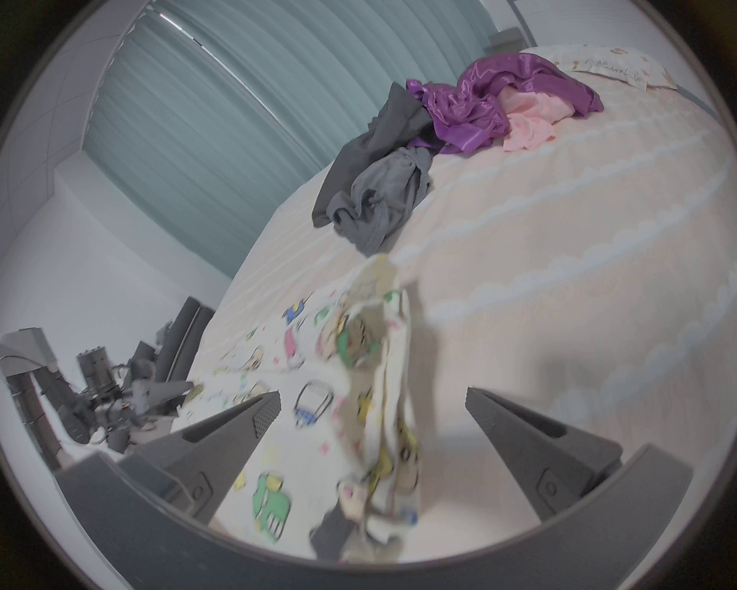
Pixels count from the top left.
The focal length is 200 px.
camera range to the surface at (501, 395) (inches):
3.3
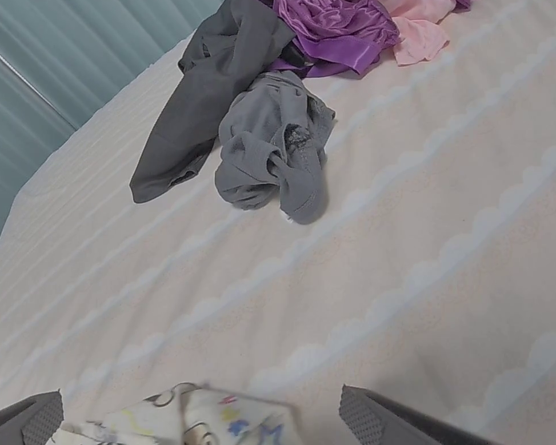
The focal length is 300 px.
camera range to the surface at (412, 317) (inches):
6.5
